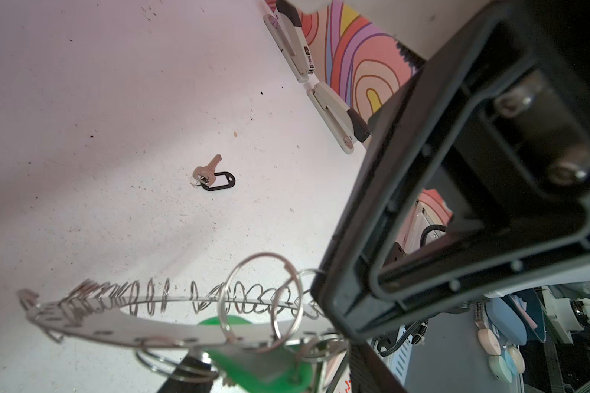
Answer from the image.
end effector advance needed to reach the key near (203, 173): 9.5 inches
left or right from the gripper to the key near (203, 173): left
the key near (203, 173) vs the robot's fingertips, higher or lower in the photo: higher
